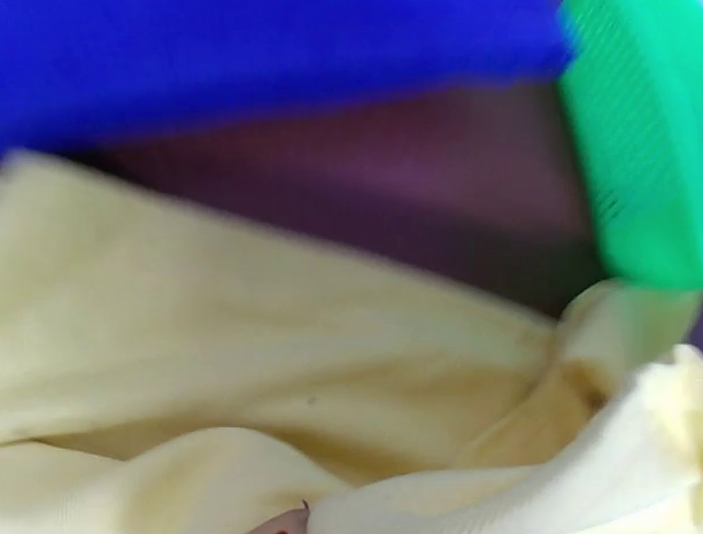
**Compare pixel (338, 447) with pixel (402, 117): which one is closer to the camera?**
pixel (338, 447)

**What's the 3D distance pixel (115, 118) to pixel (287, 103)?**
around 7 cm

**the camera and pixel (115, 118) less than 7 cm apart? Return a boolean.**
false

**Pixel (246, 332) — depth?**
around 18 cm

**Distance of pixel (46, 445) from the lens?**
around 14 cm

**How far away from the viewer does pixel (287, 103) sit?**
around 18 cm

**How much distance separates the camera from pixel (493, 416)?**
around 21 cm

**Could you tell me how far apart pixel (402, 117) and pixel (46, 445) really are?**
around 21 cm

